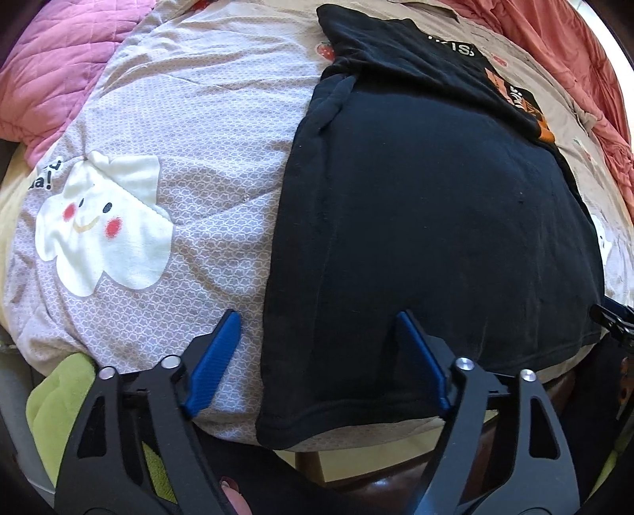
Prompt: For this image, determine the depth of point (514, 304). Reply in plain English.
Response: Depth: 122mm.

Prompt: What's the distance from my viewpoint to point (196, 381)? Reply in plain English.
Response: Maybe 64mm.

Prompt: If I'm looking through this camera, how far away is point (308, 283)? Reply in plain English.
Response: 111mm, roughly.

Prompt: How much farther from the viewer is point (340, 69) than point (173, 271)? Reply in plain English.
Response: Point (340, 69) sits 58mm further back.

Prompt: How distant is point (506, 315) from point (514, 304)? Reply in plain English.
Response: My estimate is 12mm.

